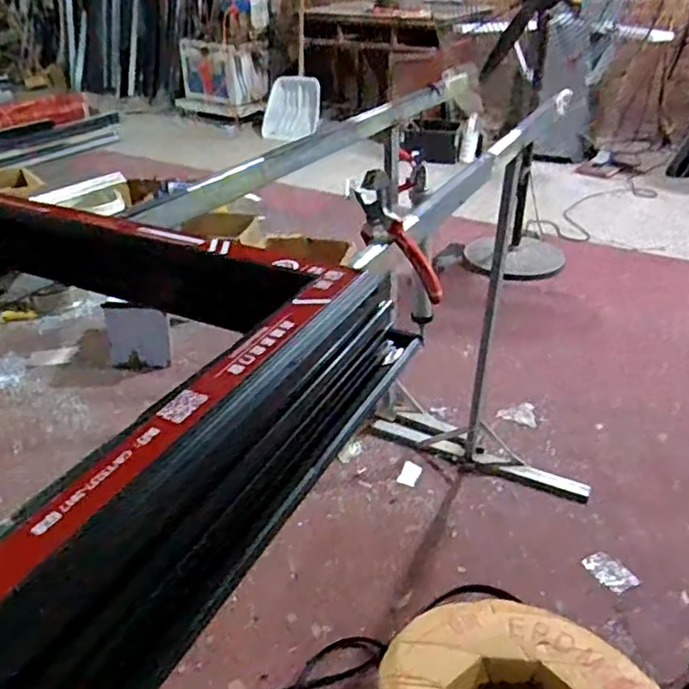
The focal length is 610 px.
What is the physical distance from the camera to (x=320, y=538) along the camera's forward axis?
144.0 centimetres

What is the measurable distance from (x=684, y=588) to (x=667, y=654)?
0.210 meters

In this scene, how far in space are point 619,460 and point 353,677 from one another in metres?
1.024

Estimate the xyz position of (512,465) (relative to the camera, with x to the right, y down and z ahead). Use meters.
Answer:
(0.457, 0.329, 1.665)

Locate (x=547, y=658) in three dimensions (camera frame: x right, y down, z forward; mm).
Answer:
(346, 535, 1036)

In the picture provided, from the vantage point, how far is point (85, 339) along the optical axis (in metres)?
2.301

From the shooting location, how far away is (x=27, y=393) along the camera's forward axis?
202.2 centimetres

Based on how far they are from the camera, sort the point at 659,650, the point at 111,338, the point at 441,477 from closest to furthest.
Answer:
1. the point at 659,650
2. the point at 441,477
3. the point at 111,338

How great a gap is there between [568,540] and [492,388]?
2.664 feet

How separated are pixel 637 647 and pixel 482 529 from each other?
0.405m

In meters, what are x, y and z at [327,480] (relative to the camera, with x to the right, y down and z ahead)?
(-0.045, 0.357, 1.599)

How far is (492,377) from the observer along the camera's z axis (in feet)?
7.360

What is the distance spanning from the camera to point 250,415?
0.366 m

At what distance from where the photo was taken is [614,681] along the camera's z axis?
3.309 ft

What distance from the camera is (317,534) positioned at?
1.449 meters

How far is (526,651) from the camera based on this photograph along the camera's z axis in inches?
41.13

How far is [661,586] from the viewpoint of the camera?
1.380 meters

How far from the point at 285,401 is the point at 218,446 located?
58 mm

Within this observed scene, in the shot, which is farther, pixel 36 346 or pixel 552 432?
pixel 36 346

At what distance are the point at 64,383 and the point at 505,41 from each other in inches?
85.79

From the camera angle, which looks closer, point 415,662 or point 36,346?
point 415,662

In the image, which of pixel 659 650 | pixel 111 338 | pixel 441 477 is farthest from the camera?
pixel 111 338

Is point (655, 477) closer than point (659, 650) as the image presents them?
No
